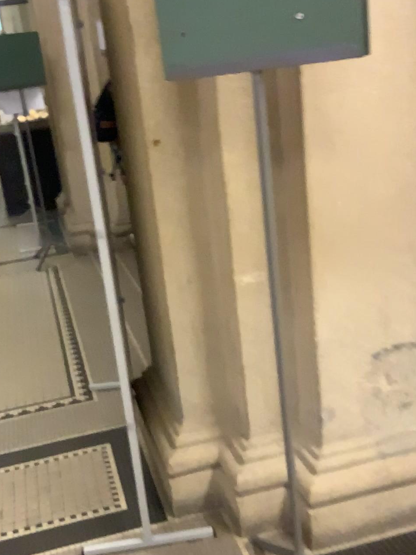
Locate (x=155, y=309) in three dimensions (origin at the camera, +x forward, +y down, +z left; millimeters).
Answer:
(2374, 110, 177)

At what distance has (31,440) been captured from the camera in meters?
2.99

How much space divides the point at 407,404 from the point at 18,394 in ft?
6.67

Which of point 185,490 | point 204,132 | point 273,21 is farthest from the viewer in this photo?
point 185,490

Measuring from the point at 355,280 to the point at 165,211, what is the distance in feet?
2.00

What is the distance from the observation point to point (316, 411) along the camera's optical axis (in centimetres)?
213

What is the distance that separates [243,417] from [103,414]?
1079mm

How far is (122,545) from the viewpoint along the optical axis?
2.25 meters

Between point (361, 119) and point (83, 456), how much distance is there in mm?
1711

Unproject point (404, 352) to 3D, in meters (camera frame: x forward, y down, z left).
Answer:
(2.15, 0.23, -0.59)

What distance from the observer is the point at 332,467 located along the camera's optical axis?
2.14 metres

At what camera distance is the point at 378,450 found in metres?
2.19

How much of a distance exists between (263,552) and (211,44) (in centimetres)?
149

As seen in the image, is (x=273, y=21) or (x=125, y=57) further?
(x=125, y=57)

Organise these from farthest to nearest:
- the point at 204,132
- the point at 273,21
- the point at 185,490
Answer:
the point at 185,490
the point at 204,132
the point at 273,21

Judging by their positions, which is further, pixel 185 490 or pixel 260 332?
pixel 185 490

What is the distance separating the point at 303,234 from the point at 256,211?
146mm

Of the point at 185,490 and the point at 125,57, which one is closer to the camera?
the point at 125,57

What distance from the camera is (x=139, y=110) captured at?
2134 mm

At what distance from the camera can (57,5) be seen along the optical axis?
1.81 metres

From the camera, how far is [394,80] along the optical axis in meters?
1.92

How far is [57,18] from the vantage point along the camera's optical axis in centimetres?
183

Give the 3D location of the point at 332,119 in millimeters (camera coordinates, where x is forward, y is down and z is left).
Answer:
(1904, -415, -327)
